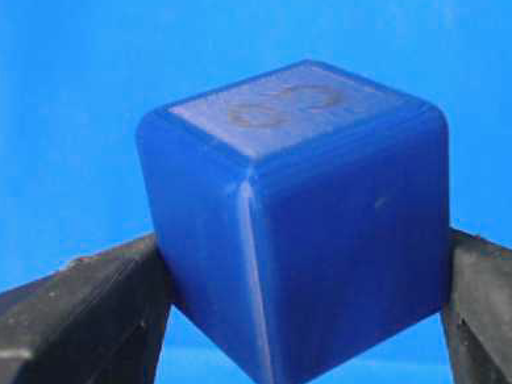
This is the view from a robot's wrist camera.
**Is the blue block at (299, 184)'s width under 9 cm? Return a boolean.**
True

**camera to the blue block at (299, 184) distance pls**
10 cm.

